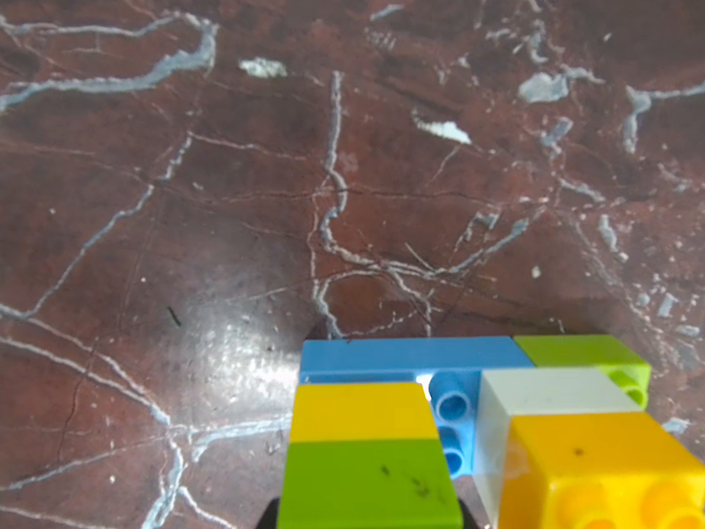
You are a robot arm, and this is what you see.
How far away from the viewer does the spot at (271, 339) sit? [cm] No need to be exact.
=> 13 centimetres
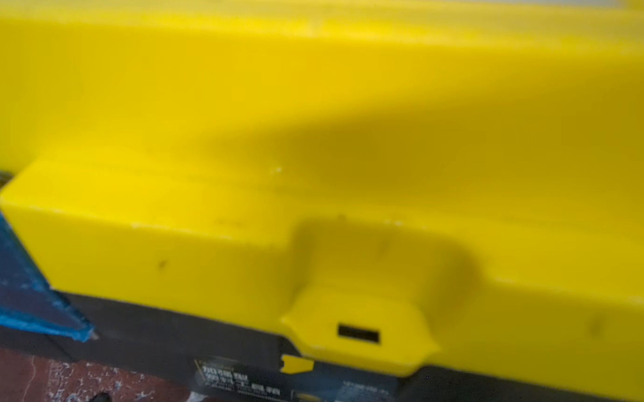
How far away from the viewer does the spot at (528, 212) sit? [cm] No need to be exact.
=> 6 centimetres
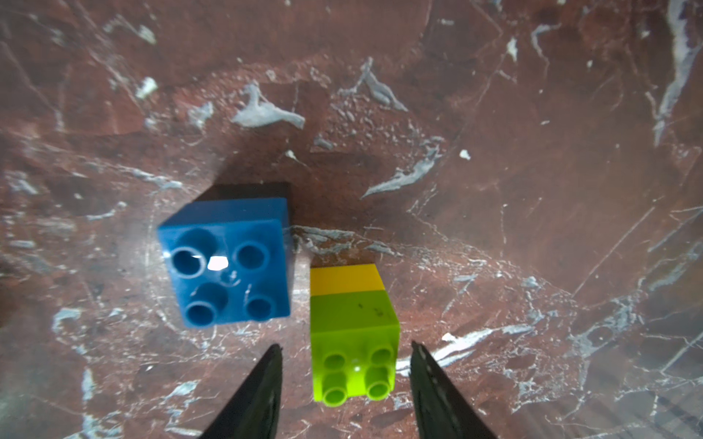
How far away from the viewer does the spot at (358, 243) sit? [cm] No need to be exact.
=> 12 centimetres
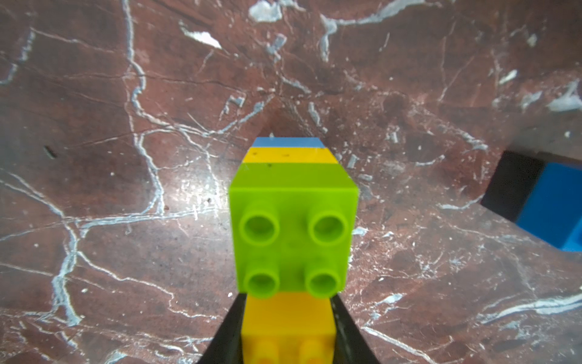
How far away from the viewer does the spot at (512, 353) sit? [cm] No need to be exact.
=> 18 centimetres
